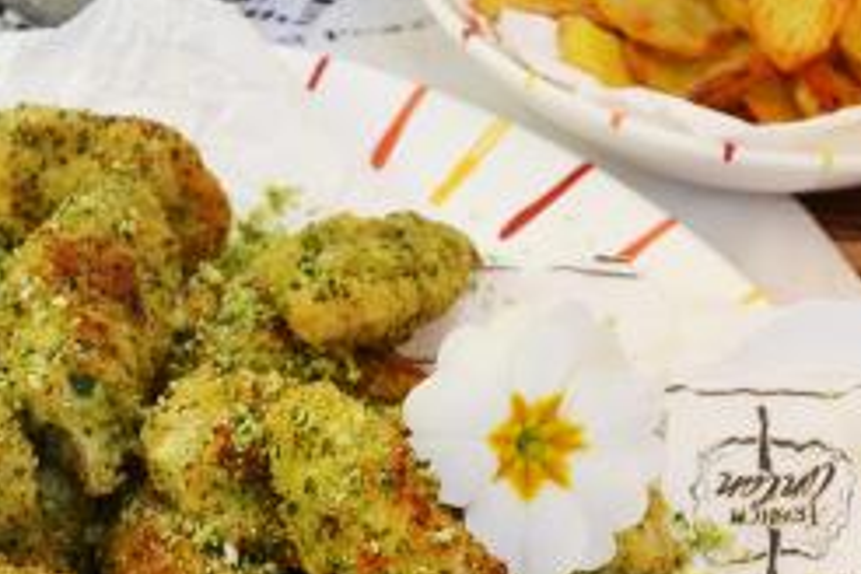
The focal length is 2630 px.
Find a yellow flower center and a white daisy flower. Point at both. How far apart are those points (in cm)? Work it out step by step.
Yellow flower center: pixel (533, 446), depth ≈ 38.1 cm
White daisy flower: pixel (540, 439), depth ≈ 38.1 cm
Gap in the image plane ≈ 0.1 cm
Depth gap = 38.1 - 38.1 = 0.0 cm
Distance = √(gap in the image plane² + depth gap²) = √(0.1² + 0.0²) = 0.1 cm
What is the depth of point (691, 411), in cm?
41.4
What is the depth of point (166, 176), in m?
0.424
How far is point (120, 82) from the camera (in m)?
0.464
